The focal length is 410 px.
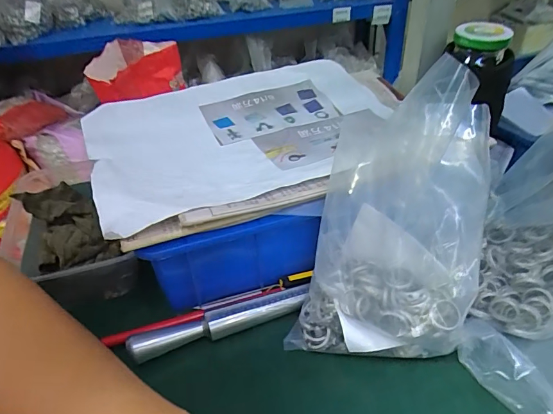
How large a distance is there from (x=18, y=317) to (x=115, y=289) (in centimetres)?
12.6

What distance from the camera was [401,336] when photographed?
28.1cm

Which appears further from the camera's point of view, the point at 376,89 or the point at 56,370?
the point at 376,89

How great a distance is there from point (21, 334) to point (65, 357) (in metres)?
0.028

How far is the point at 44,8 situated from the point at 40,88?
38.4 cm

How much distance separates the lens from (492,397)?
0.282 m

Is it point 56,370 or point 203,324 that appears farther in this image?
point 203,324

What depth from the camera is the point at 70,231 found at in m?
0.377

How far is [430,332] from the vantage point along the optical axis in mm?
282

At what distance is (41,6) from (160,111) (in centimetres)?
198.5

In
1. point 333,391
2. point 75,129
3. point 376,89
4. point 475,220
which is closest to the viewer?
point 475,220

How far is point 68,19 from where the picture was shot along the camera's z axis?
227.5 centimetres

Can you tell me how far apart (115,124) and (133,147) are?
0.148 feet

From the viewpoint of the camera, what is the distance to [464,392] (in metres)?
0.286

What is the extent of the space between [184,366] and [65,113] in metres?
2.052

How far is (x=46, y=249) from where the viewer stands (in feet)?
1.219

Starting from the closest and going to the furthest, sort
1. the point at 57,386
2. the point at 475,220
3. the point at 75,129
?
the point at 57,386
the point at 475,220
the point at 75,129

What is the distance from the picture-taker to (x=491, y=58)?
0.374 meters

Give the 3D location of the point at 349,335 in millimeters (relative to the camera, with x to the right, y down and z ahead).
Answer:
(52, 92, 294)

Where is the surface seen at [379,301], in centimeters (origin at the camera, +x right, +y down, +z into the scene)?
(7.3, 6.7, 29.0)

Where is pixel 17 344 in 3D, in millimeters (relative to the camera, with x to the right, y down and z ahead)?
(-143, 76, 227)

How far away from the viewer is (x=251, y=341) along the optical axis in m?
0.330

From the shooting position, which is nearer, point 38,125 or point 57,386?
point 57,386
